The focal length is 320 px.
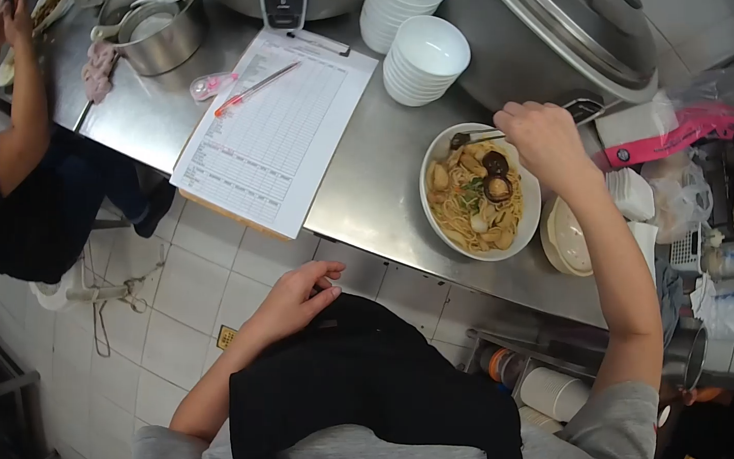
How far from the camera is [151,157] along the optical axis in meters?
0.400

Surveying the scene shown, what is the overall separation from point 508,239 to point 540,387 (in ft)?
2.056

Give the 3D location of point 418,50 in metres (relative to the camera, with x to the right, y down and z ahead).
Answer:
(0.070, -0.250, 0.390)

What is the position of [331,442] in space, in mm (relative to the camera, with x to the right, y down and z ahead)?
(-26, 147, 183)

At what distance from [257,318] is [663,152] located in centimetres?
79.0

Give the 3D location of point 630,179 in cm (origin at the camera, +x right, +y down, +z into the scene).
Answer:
(56.2, -10.1, 50.0)

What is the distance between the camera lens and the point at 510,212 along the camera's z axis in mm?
445

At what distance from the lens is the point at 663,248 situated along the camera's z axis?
61.3 cm

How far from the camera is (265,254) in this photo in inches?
47.58

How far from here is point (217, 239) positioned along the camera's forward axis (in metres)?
1.167

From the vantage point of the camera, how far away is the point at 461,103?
0.563 metres

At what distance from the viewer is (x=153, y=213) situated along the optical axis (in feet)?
3.461

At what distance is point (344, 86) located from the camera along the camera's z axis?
47.3 centimetres

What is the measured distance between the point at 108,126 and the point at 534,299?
0.828 metres

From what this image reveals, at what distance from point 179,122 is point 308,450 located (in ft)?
1.526

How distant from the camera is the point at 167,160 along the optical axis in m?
0.405

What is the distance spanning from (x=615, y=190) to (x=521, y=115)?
0.465m

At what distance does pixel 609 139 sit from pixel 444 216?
19.40 inches
